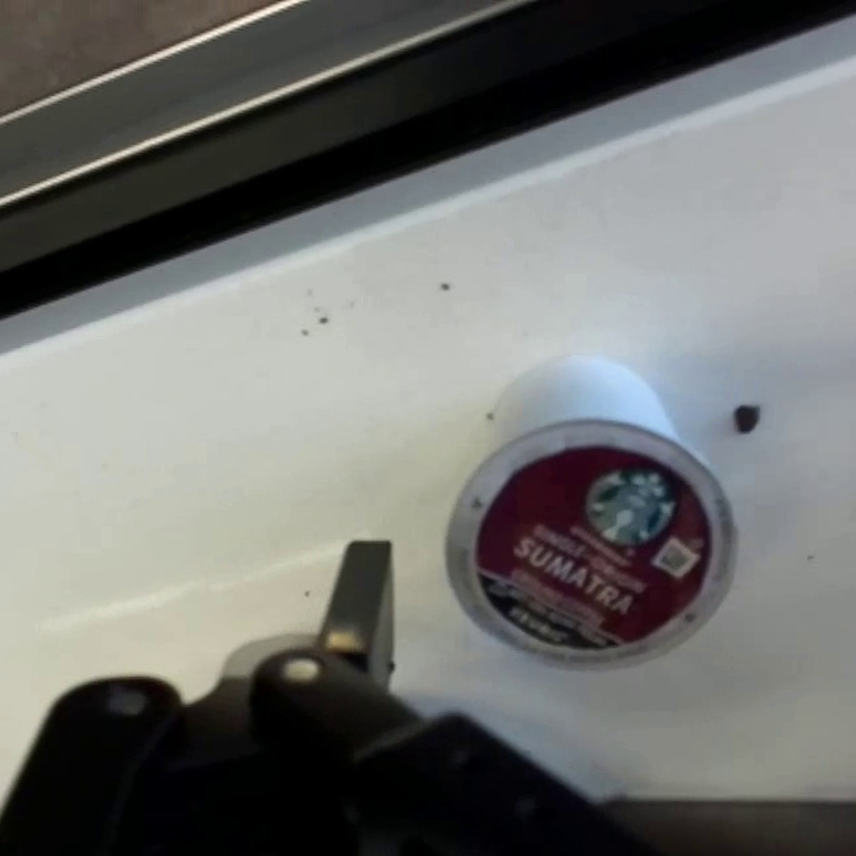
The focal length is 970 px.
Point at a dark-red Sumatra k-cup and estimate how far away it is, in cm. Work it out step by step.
Pixel: (591, 528)
Endpoints: (479, 469), (732, 575)
Apparent size = √((732 - 479)² + (575 - 469)²) = 274 px
True size ≈ 4.5 cm
Distance from the camera = focal length × true size / apparent size = 970 × 4.5 / 274 = 15.9 cm
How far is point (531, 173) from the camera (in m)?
0.18
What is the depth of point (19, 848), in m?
0.09
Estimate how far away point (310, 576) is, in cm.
22.2
